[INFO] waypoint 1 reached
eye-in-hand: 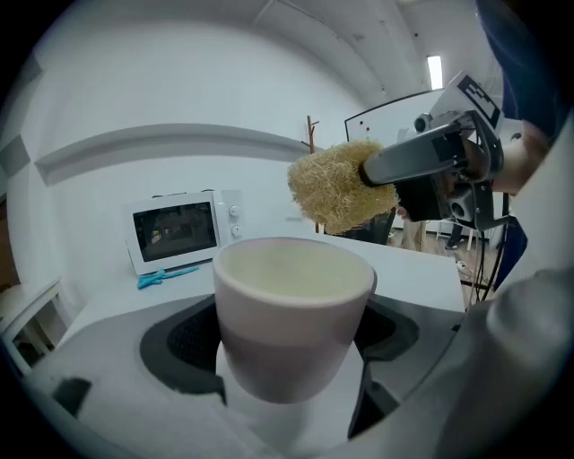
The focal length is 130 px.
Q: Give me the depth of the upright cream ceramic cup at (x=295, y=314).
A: 44 millimetres.
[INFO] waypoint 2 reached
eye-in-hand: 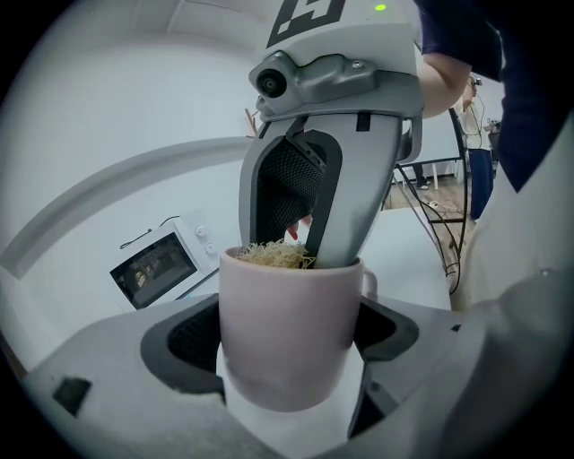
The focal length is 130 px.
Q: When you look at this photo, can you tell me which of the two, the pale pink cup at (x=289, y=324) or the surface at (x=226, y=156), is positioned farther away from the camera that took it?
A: The surface at (x=226, y=156).
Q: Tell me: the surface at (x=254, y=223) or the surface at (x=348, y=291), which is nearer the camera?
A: The surface at (x=348, y=291).
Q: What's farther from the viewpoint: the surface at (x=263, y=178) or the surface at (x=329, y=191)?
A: The surface at (x=263, y=178).
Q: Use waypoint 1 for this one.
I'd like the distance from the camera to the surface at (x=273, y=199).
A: 1133 millimetres.
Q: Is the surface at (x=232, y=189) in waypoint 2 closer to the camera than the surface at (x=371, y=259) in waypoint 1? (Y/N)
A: N.
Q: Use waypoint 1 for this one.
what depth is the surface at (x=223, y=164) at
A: 859 millimetres.
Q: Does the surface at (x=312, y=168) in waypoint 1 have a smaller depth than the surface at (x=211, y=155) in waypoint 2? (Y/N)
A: Y.
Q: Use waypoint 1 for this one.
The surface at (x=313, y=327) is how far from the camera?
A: 45 millimetres.
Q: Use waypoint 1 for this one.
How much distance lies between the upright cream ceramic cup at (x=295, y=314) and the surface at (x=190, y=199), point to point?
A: 488 millimetres.
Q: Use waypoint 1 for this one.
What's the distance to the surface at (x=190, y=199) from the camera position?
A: 388 millimetres.
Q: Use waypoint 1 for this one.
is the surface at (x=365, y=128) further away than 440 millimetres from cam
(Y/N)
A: Y.
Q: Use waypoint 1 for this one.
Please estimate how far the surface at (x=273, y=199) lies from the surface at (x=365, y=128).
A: 1012 millimetres.
